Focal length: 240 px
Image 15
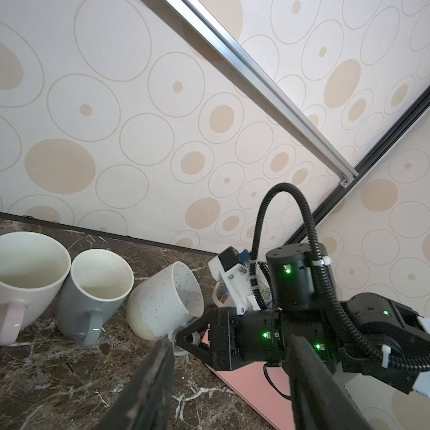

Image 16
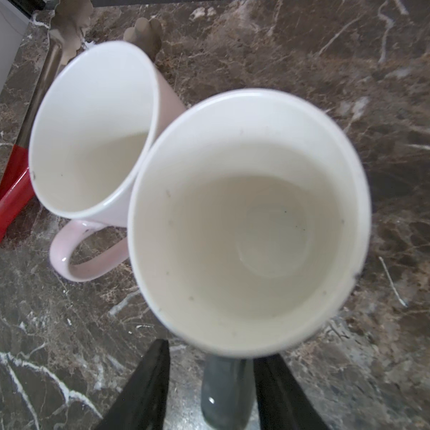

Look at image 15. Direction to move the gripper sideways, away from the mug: right.
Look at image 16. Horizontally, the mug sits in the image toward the left.
